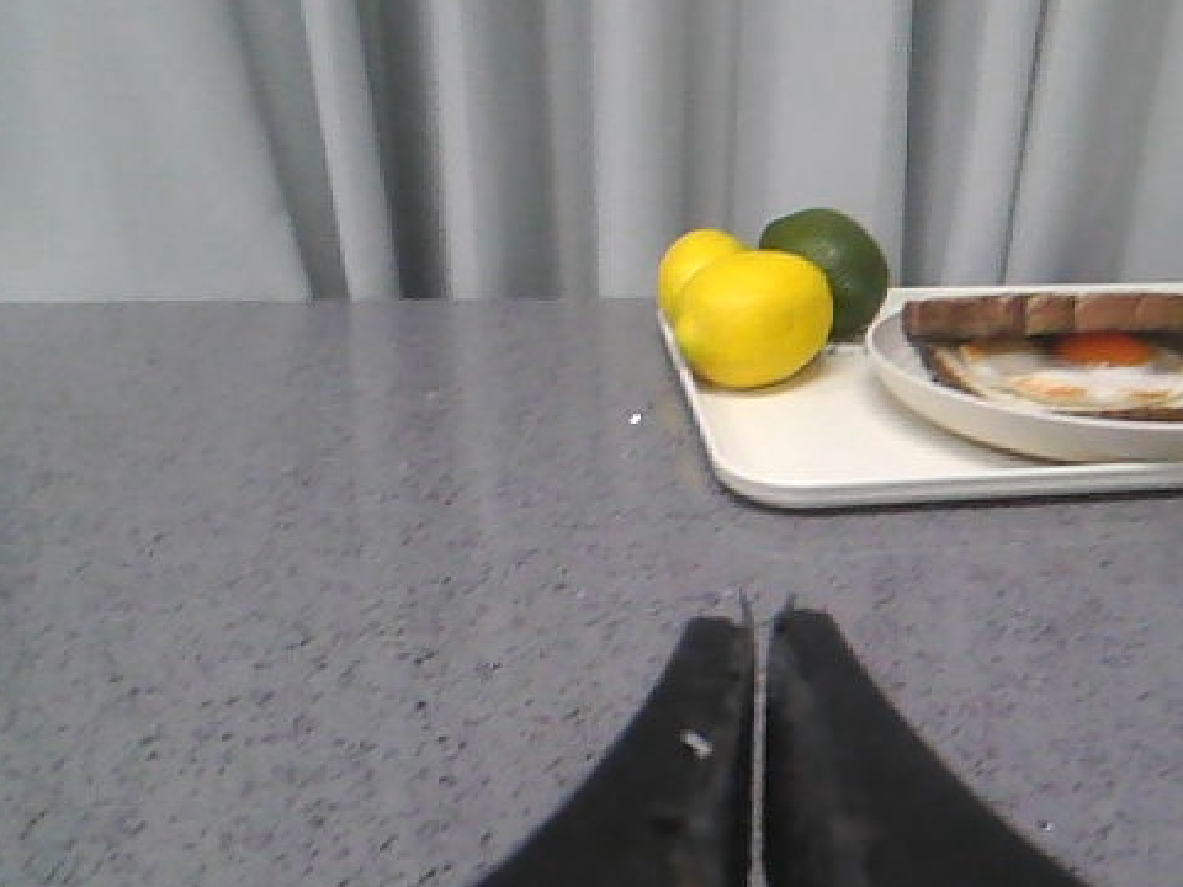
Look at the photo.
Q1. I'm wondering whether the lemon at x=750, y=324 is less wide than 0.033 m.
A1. no

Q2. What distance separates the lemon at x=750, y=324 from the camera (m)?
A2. 0.539 m

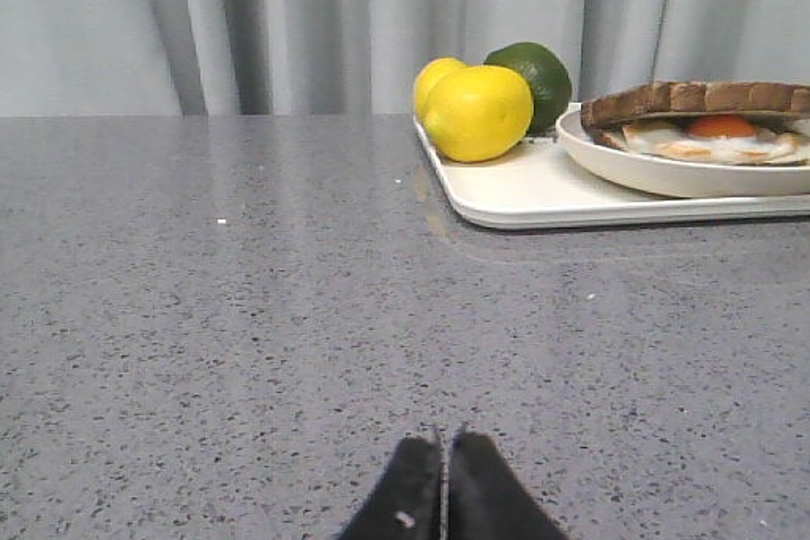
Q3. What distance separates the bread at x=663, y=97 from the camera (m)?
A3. 0.466 m

